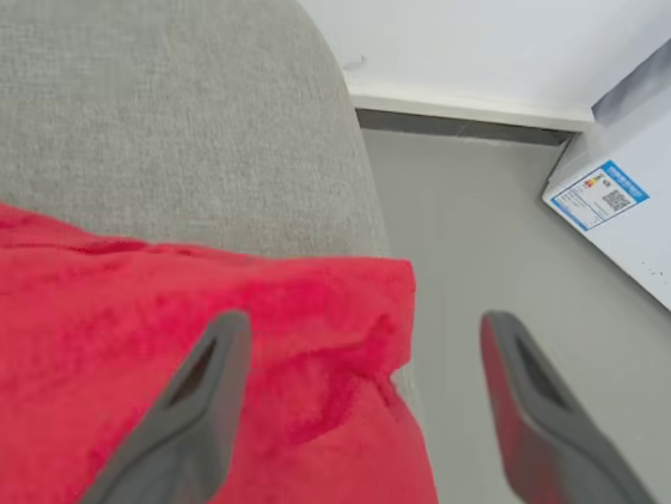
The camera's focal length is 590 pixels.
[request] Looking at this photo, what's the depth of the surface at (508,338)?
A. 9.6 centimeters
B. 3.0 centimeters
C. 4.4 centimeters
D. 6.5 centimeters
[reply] A
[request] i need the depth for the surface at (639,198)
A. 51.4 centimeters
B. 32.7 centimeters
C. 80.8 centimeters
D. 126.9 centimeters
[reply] C
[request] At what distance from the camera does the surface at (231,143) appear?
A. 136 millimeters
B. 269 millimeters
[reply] B
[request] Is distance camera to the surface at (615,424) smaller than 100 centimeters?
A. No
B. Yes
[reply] B
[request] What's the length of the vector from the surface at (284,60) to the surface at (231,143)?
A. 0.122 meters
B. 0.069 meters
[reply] B
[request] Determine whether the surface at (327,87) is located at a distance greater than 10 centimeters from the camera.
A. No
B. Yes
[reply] B
